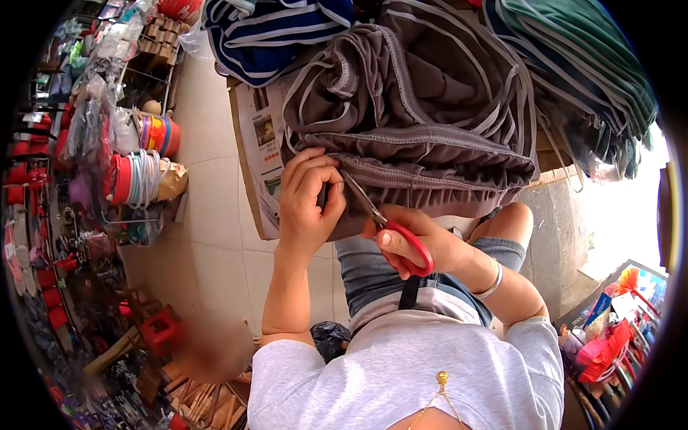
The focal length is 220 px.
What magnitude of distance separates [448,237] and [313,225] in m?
0.149

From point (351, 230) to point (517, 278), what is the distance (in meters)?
0.245

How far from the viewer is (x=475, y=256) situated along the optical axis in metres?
0.213

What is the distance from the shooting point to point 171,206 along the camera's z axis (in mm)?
1298

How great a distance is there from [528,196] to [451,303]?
93.5 centimetres

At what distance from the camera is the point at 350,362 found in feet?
0.701

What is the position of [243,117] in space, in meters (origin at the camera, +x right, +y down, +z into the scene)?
(-0.153, -0.161, 0.307)

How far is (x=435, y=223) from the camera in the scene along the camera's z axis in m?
0.223

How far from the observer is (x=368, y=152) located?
0.239 m

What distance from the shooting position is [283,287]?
28.6cm

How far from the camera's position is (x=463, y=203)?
240 mm

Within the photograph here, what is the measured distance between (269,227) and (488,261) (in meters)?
0.300

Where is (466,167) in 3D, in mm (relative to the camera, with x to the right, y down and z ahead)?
(156, -60, 228)

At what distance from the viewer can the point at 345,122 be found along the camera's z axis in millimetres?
231

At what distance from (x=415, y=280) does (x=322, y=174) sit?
12.86 inches

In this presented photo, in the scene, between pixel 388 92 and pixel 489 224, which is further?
pixel 489 224

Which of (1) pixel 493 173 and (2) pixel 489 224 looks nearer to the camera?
(1) pixel 493 173

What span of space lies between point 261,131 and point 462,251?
1.048ft

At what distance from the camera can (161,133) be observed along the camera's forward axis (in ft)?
3.504

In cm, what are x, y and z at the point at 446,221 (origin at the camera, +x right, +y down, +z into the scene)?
(49.9, 2.0, 92.3)
